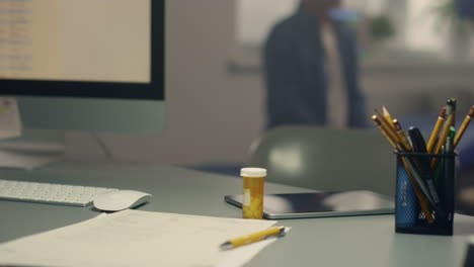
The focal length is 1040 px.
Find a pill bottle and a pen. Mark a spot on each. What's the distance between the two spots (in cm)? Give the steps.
Pill bottle: pixel (253, 192), depth ~ 155.1 cm
Pen: pixel (253, 238), depth ~ 140.1 cm
Offset in the image plane ~ 5.3 cm
Depth offset = 155.1 - 140.1 = 15.0 cm
Distance = sqrt(offset in the image plane**2 + depth offset**2) = sqrt(5.3**2 + 15.0**2) = 15.9 cm
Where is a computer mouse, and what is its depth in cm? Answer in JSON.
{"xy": [121, 200], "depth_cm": 163.1}
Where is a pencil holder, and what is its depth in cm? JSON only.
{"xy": [424, 193], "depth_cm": 148.6}
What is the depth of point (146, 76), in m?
1.96
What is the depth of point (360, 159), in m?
2.14
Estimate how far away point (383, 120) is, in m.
1.52
